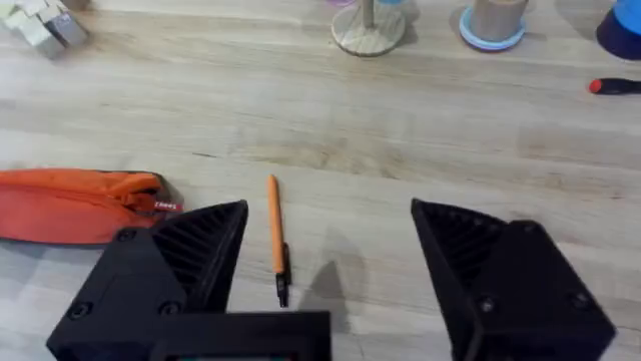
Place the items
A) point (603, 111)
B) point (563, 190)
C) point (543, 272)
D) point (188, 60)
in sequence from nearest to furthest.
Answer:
point (543, 272) < point (563, 190) < point (603, 111) < point (188, 60)

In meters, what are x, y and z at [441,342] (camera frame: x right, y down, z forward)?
(0.108, 0.155, 0.340)

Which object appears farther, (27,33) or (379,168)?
(27,33)

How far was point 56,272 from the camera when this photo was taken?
408mm

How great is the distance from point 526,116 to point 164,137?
443 millimetres

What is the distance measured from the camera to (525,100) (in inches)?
17.23

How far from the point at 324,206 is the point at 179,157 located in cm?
19.2

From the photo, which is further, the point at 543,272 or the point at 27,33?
the point at 27,33

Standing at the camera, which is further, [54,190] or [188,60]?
[188,60]

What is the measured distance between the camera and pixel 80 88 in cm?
51.7

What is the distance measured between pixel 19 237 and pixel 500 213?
20.09 inches

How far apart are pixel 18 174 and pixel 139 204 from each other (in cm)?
13.4

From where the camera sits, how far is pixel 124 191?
0.359 m

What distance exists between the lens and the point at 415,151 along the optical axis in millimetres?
424

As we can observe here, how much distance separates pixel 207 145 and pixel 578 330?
16.72 inches

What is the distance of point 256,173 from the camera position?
1.421ft

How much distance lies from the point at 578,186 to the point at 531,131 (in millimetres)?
76

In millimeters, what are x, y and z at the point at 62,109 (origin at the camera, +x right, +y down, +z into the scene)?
(-362, -91, 505)

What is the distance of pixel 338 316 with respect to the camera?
0.359 meters

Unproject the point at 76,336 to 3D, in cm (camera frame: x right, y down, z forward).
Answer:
(-6.8, 4.4, 10.0)

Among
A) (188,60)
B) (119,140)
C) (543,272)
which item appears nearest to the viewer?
(543,272)

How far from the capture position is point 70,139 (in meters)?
0.482

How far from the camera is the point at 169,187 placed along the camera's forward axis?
0.437 meters
